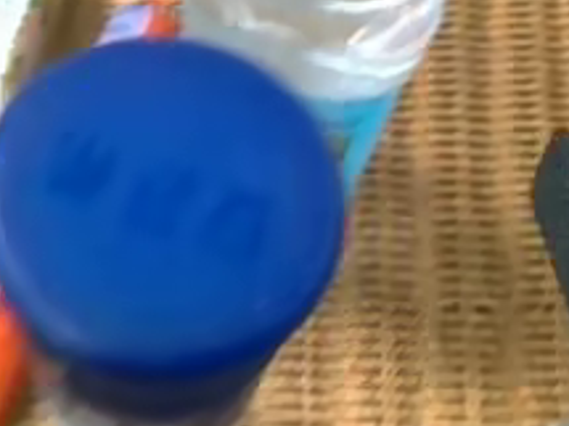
- the spot at (281, 292) camera distance: 11.1 cm
- the spot at (337, 72) camera distance: 18.9 cm
- the spot at (88, 27) camera distance: 32.9 cm
